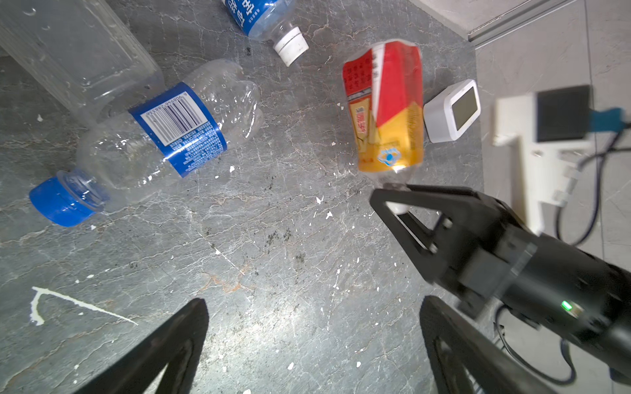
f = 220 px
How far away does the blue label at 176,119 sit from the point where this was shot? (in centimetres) 15.3 cm.
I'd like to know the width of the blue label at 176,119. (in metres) 0.041 m.
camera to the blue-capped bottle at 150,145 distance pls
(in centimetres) 14.6 cm.
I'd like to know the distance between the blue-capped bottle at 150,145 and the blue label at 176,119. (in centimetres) 2.3 cm.
